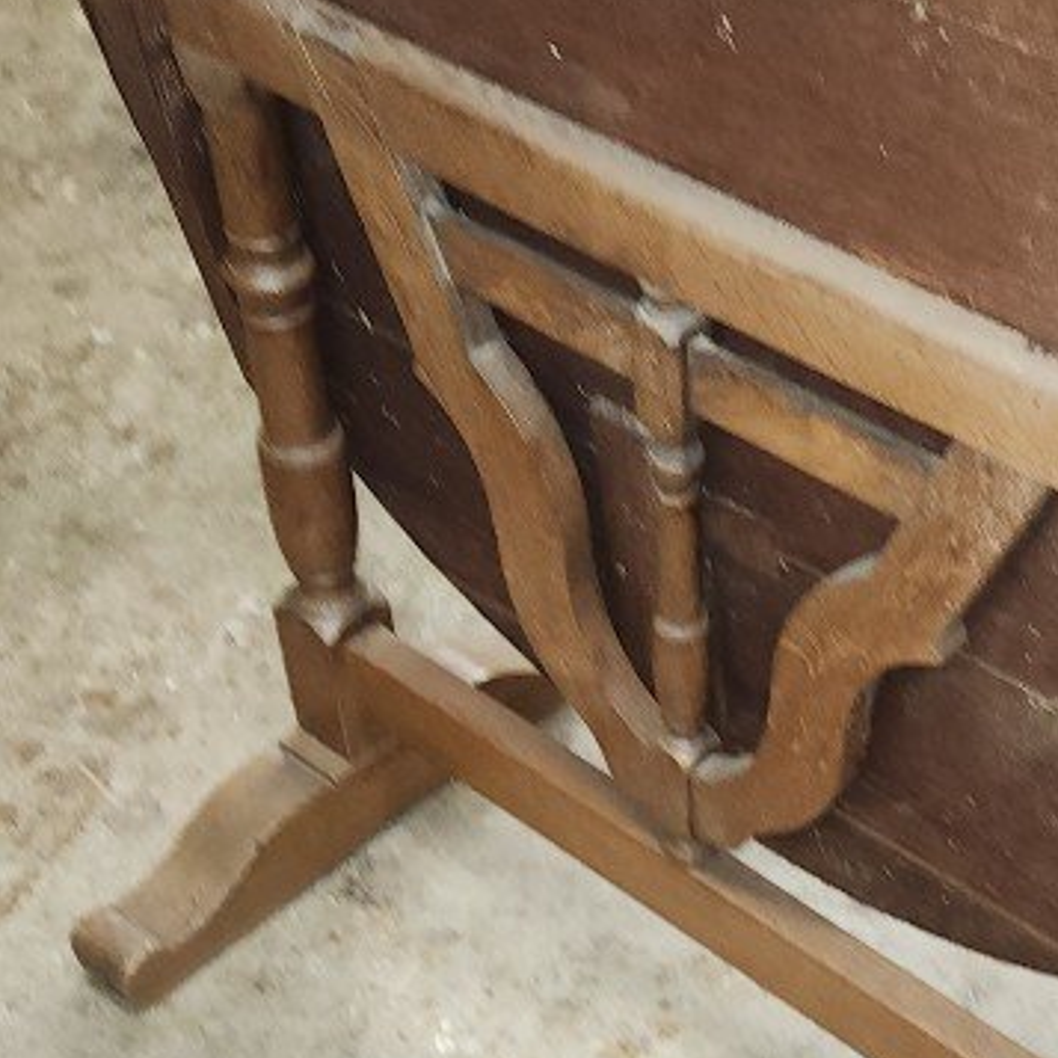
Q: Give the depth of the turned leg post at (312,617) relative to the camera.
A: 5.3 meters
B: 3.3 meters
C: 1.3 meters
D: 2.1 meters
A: D
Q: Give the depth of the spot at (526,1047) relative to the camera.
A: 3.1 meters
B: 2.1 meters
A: B
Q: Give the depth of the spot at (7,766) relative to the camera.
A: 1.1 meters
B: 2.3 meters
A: B
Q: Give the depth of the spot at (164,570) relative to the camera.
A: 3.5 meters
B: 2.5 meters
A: B
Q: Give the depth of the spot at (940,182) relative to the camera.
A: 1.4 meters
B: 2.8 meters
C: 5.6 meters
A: A
